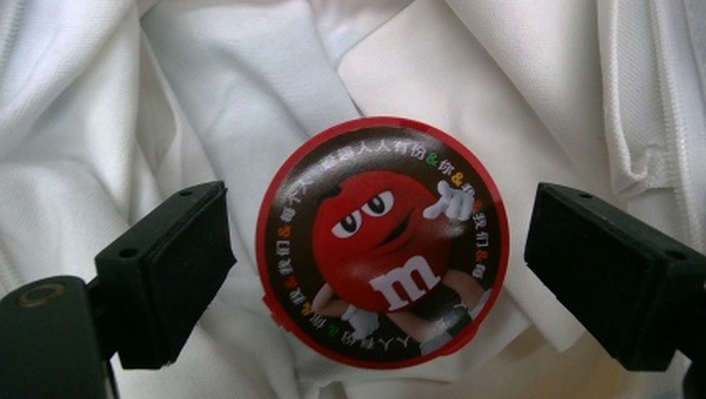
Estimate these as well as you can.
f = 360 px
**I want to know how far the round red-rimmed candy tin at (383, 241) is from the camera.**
Somewhere near 8.8 centimeters.

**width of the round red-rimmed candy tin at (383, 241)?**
6.3 centimeters wide.

